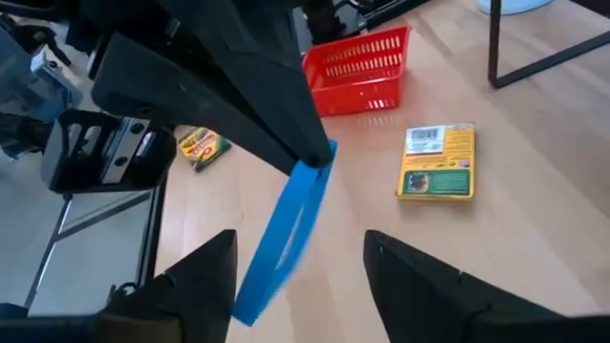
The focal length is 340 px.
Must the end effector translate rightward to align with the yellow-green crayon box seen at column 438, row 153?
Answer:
yes
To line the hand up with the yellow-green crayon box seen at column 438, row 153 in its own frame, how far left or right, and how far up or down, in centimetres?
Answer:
16.8 centimetres right, 3.9 centimetres down
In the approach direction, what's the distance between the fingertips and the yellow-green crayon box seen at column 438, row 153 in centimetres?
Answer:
26.1 centimetres
